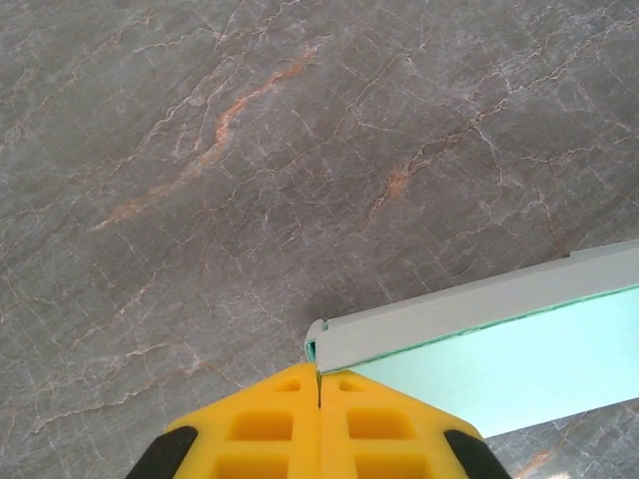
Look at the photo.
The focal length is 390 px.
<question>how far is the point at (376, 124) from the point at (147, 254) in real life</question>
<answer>16.0 cm</answer>
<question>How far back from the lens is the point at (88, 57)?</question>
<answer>25.8 cm</answer>
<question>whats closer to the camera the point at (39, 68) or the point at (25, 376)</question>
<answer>the point at (25, 376)</answer>
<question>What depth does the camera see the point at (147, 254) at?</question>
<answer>23.3 cm</answer>
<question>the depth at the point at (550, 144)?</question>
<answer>23.8 cm</answer>
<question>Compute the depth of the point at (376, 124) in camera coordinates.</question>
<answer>24.3 cm</answer>
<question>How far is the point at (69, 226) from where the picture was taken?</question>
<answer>23.7 cm</answer>
